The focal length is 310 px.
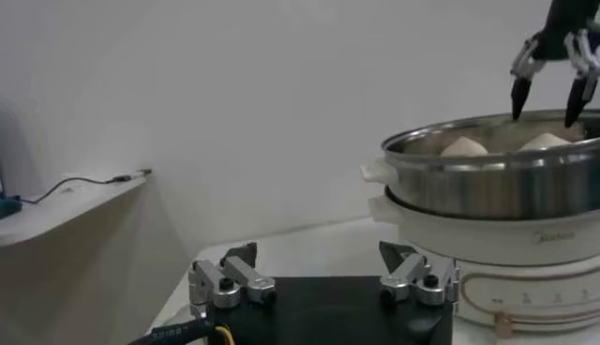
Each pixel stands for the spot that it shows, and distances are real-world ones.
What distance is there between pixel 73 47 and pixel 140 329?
722 mm

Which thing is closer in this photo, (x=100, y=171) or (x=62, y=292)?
(x=100, y=171)

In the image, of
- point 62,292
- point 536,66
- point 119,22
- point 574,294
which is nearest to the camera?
point 574,294

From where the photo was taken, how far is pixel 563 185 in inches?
11.58

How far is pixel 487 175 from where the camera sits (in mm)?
314

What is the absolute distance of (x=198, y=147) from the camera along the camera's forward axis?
2.391ft

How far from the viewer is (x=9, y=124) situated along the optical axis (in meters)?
0.718

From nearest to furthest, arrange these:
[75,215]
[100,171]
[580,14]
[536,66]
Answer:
[580,14]
[536,66]
[75,215]
[100,171]

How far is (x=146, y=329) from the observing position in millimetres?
824

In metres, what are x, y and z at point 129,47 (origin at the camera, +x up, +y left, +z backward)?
(0.285, 0.387, -0.681)

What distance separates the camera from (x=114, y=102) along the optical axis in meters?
0.706

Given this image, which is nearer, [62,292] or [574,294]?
[574,294]

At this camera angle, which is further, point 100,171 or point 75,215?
point 100,171

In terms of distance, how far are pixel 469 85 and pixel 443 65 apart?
7.7cm

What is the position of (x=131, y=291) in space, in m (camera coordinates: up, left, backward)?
(-0.305, 0.452, -0.805)

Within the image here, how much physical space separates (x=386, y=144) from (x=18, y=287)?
3.256ft

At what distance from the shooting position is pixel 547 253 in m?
0.318

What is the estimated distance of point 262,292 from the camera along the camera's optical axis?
0.517ft

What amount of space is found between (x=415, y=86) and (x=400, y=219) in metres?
0.402

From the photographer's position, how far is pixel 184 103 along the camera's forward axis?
708 millimetres

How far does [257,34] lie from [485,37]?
0.505 metres

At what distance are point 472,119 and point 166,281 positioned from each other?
31.68 inches

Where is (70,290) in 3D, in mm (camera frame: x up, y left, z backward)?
(-302, 612, -803)
